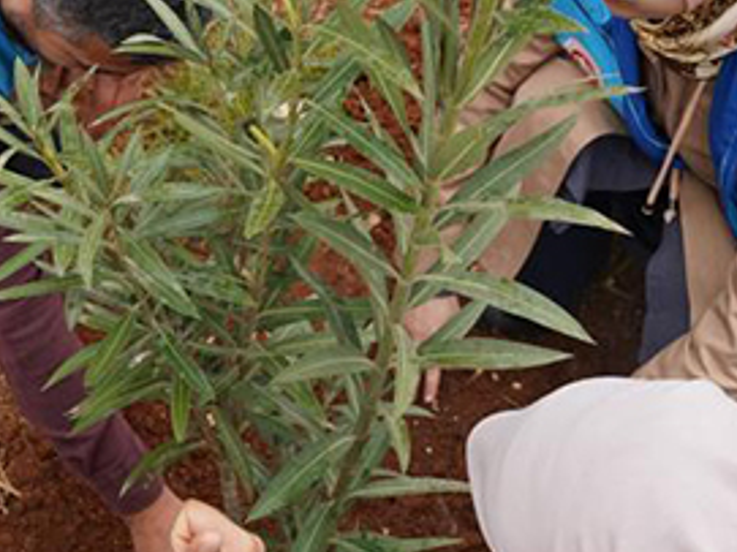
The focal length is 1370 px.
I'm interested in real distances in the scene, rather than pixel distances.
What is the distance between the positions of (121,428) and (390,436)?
2.22ft

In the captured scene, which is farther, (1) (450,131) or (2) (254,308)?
(2) (254,308)

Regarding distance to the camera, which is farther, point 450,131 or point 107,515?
point 107,515

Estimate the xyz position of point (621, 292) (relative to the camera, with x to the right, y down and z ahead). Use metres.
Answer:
(0.51, 0.04, 2.83)

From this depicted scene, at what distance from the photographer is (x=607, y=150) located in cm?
243

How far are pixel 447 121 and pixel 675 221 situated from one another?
121cm

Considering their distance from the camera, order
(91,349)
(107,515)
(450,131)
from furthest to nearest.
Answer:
(107,515)
(91,349)
(450,131)

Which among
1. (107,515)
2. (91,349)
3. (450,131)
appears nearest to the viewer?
(450,131)

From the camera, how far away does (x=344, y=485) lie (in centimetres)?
173

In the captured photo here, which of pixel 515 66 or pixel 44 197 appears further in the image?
pixel 515 66

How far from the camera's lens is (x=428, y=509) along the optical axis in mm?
2462

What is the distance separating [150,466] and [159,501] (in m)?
0.33

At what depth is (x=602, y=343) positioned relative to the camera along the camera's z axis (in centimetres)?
276

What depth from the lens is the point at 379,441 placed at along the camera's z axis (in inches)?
66.8

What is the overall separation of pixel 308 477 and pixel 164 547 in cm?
60

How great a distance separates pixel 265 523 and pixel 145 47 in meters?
0.86

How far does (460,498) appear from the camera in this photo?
252 cm

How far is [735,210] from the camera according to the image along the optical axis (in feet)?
7.74

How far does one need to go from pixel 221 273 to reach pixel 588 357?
1279mm

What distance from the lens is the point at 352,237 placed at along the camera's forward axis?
1.48 metres

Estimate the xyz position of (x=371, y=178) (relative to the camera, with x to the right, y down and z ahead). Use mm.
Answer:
(1, -96, 1376)

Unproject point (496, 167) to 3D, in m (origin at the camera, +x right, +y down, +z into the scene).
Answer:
(0.13, -0.11, 1.41)

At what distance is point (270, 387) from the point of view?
5.48 ft
